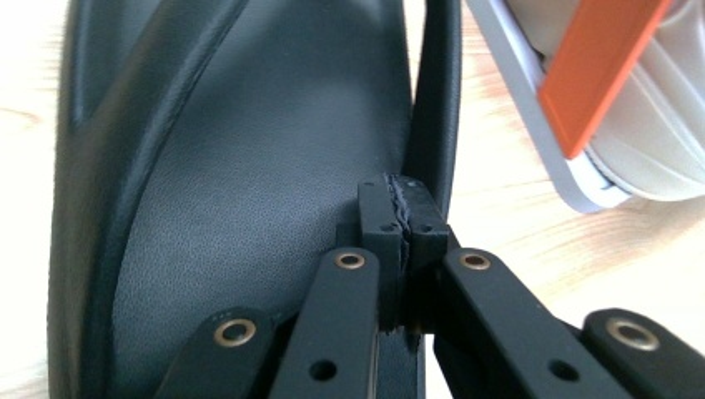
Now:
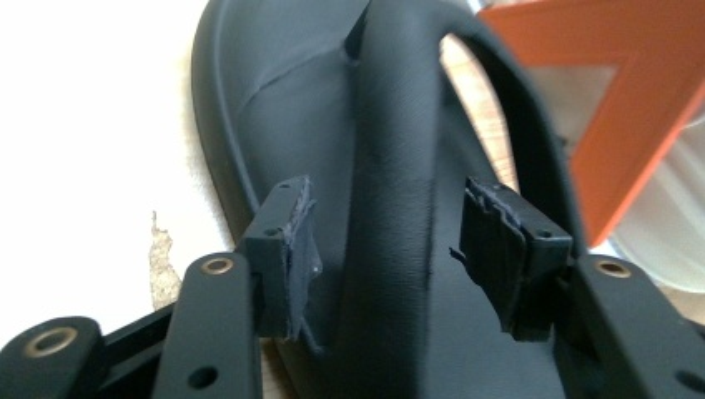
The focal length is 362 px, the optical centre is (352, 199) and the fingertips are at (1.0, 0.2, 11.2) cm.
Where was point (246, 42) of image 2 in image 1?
out of view
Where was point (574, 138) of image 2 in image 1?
[551, 51]
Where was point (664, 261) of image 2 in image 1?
[635, 168]
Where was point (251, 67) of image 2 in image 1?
out of view
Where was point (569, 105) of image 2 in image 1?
[545, 16]
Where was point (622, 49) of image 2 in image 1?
out of view
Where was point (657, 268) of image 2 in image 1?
[628, 176]
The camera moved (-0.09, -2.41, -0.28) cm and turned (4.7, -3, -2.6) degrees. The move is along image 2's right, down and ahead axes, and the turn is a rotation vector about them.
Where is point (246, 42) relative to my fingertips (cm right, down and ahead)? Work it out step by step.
In image 1: out of view, so can't triangulate
Estimated depth: about 14.5 cm
Right of the camera = (x - centre x) * depth / focal length = (246 - 352) * 14.5 / 362 = -4.2 cm
Down from the camera = (y - centre y) * depth / focal length = (42 - 199) * 14.5 / 362 = -6.3 cm
From the fingertips = (right, down, depth) - fingertips = (-4.2, -6.3, 14.5) - (1.0, 0.2, 11.2) = (-5.2, -6.5, 3.3) cm
Between the fingers? no
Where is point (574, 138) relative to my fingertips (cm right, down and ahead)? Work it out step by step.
In image 1: (551, 51)
Lens distortion: small
With the camera's turn undone = (551, 51) rotated by (-4.7, 3, 2.6) degrees = (576, 90)
Shift in y = 90 - 138 = -48 px
Pixels from centre = 90 - 199 = -109 px
Depth = (focal length * move down - pixels from centre * move ahead) / shift = (362 * (-2.41) - (-109) * (-0.28)) / (-48) = (-872.42 - 30.52) / (-48) = -902.94 / (-48) = 18.8 cm
Right of the camera = (x - centre x) * depth / focal length = (574 - 352) * 18.8 / 362 = 11.5 cm
Down from the camera = (y - centre y) * depth / focal length = (138 - 199) * 18.8 / 362 = -3.2 cm
From the fingertips = (right, down, depth) - fingertips = (11.5, -3.2, 18.8) - (1.0, 0.2, 11.2) = (10.5, -3.4, 7.6) cm
Between the fingers? no
